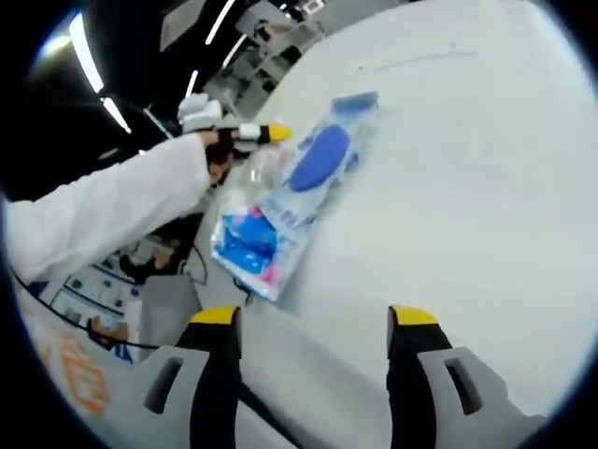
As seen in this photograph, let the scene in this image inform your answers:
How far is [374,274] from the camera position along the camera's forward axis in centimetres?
15.5

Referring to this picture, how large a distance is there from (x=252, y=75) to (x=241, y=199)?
14.801ft

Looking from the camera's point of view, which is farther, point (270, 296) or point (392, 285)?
point (270, 296)

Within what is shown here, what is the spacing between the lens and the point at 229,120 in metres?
1.651

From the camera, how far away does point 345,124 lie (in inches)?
9.50

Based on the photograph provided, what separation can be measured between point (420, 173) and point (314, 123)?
0.234m

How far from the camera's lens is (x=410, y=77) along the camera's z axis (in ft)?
0.670

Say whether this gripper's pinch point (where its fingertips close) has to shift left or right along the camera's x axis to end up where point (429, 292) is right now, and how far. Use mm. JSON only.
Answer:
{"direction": "right", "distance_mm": 75}

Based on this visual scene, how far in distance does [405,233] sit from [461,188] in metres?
0.062

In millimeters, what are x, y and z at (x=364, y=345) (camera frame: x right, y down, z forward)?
(45, 103, 133)

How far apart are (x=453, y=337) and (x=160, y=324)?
0.582 meters

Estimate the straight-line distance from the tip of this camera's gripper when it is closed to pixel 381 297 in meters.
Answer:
0.049

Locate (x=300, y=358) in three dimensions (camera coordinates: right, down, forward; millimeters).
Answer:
(-10, 143, 166)

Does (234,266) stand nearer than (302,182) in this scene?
Yes

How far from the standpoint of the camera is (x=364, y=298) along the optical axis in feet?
0.497

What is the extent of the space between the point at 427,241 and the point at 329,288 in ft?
0.324

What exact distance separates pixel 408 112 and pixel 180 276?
0.684 m

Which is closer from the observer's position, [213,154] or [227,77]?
[213,154]

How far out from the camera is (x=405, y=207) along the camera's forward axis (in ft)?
0.519

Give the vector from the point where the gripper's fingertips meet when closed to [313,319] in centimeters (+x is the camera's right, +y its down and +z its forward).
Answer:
(-0.8, 4.3, 5.0)

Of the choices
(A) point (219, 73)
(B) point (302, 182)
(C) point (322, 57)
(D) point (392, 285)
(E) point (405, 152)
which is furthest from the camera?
(A) point (219, 73)

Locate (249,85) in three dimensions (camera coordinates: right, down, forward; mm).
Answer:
(-1362, -2986, 3551)

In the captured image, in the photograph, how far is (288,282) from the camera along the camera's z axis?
22.2cm

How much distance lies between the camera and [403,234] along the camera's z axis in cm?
15.1

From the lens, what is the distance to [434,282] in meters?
0.117

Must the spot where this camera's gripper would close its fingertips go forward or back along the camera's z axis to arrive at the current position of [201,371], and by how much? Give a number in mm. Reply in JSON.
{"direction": "back", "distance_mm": 82}

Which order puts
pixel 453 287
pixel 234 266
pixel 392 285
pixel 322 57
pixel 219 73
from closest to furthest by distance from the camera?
pixel 453 287 → pixel 392 285 → pixel 234 266 → pixel 322 57 → pixel 219 73
